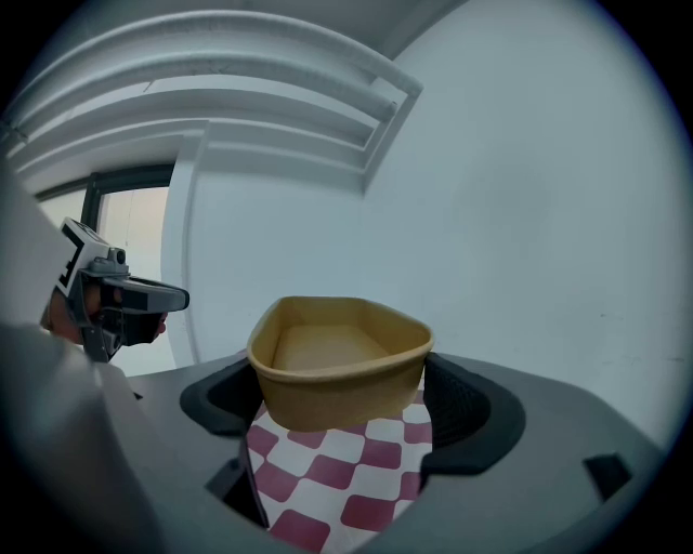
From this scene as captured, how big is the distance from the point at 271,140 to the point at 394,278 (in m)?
0.988

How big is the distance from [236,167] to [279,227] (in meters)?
0.394

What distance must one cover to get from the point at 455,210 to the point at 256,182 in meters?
0.883

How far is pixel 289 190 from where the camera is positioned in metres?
0.776

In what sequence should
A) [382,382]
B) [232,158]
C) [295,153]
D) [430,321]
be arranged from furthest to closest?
[295,153]
[232,158]
[430,321]
[382,382]

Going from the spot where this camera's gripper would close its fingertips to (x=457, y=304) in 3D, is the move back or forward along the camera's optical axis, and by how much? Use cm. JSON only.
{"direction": "forward", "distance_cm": 36.9}

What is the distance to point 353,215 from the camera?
95.3cm

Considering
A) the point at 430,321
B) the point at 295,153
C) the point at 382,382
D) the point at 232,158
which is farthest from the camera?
the point at 295,153

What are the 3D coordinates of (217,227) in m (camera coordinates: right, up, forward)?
(-0.600, 0.215, 0.631)

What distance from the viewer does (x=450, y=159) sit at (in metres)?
0.458

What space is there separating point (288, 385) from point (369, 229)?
3.022 ft

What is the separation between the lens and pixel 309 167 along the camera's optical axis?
0.812 meters

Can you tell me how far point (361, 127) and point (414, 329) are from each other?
3.996ft

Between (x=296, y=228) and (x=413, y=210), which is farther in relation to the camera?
(x=296, y=228)

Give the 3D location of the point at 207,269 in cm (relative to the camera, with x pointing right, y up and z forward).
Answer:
(-63.9, 1.8, 62.1)

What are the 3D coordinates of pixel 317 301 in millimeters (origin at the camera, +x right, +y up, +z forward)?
(-28, -27, 157)

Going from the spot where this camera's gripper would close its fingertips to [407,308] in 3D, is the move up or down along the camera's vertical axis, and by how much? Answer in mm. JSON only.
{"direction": "down", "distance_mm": 97}

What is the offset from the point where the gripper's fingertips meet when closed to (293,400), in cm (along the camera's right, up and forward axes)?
(-1.4, 0.3, -5.3)

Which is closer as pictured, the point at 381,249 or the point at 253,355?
the point at 253,355

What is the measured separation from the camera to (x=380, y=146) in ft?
2.615

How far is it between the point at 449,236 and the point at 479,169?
0.800 feet

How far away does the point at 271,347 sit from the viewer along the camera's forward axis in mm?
103

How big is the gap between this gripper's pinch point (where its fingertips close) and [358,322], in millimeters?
52

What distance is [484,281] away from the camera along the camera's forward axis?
15.70 inches

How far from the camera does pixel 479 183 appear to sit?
15.25 inches

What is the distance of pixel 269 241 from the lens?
0.748 meters

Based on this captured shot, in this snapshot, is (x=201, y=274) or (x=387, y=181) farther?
(x=387, y=181)
